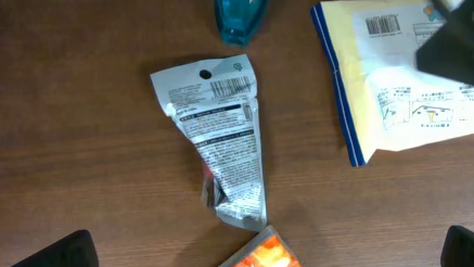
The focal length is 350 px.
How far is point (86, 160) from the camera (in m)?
0.28
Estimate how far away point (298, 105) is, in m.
0.29
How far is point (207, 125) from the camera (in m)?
0.26
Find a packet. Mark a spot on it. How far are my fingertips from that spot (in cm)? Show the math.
Where the fingertips would meet: pixel (268, 247), depth ~ 9.5 cm
Packet: pixel (207, 88), depth ~ 26.7 cm
Forward = object depth - fingertip depth = 26.7 - 9.5 = 17.2 cm
Right of the fingertips ~ -4.8 cm
Down from the fingertips ~ -6.0 cm
Total distance = sqrt(forward**2 + right**2 + down**2) = sqrt(17.2**2 + (-4.8)**2 + (-6.0)**2) = 18.8 cm
